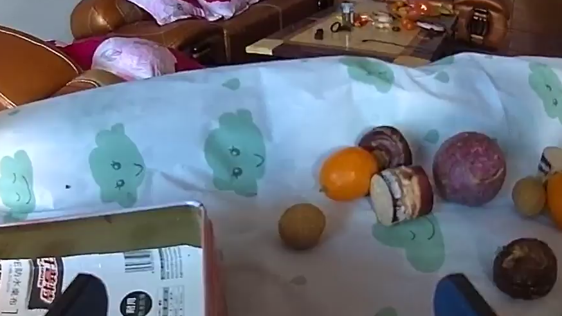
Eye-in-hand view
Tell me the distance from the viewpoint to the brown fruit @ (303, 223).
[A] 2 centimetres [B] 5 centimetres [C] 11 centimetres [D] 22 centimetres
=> D
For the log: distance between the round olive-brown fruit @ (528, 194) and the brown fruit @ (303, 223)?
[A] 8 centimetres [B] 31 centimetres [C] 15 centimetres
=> C
